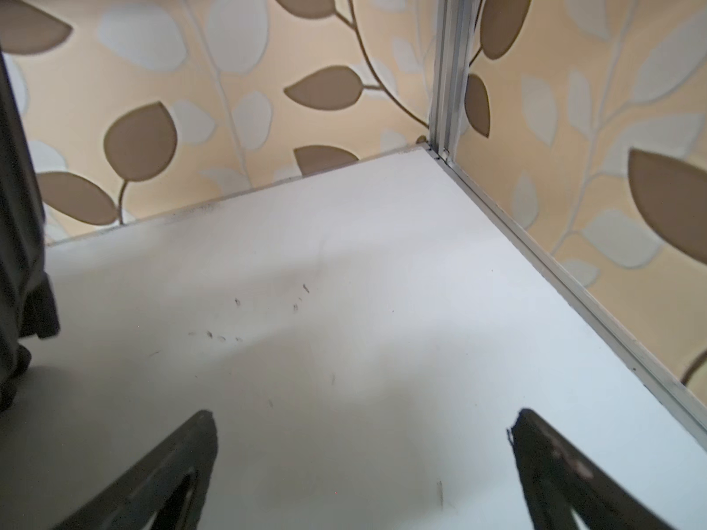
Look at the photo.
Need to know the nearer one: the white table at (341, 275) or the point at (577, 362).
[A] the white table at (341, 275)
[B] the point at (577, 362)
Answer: B
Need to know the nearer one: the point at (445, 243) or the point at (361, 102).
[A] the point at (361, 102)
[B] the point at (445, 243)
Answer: B
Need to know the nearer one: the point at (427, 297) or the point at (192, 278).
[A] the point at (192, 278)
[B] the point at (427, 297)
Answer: B
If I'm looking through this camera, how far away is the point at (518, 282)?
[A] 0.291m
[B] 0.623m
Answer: A
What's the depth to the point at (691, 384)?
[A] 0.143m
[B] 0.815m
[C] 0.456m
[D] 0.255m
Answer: D
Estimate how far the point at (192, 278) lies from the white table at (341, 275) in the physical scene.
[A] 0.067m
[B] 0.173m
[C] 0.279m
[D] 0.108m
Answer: B
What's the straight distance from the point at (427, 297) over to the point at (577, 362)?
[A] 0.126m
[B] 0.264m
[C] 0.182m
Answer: A
